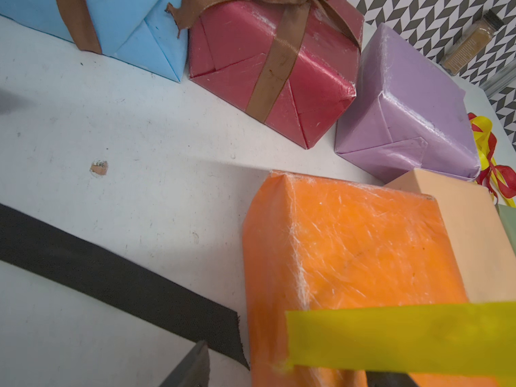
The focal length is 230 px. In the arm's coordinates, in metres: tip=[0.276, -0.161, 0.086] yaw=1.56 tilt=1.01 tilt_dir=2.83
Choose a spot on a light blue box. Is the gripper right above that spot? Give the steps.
Light blue box: pixel (136, 30)
Spot straight below the gripper: (226, 340)
Error right in the image ≈ -0.094 m
Error up in the image ≈ 0.191 m
Image right, in the arm's axes = (cos(yaw), sin(yaw)) = (cos(1.56), sin(1.56)) = (0.011, 1.000)
Image up, in the arm's axes = (-sin(yaw), cos(yaw)) = (-1.000, 0.011)
Move = error right × image right + error up × image up = -0.094 × (0.011, 1.000) + 0.191 × (-1.000, 0.011) = (-0.192, -0.092) m
New position = tip + move = (0.276, -0.161) + (-0.192, -0.092) = (0.084, -0.253) m
Length of the move = √((-0.192)² + (-0.092)²) = 0.213 m
Lined up (within 0.02 m)? 0.213 ≥ 0.02, so no
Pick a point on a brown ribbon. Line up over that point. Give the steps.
Brown ribbon: pixel (82, 40)
Spot straight below the gripper: (226, 340)
Error right in the image ≈ -0.130 m
Error up in the image ≈ 0.188 m
Image right, in the arm's axes = (cos(yaw), sin(yaw)) = (cos(1.56), sin(1.56)) = (0.011, 1.000)
Image up, in the arm's axes = (-sin(yaw), cos(yaw)) = (-1.000, 0.011)
Move = error right × image right + error up × image up = -0.130 × (0.011, 1.000) + 0.188 × (-1.000, 0.011) = (-0.189, -0.128) m
New position = tip + move = (0.276, -0.161) + (-0.189, -0.128) = (0.087, -0.289) m
Length of the move = √((-0.189)² + (-0.128)²) = 0.228 m
Lined up to begin with (within 0.02 m)? 0.228 ≥ 0.02, so no
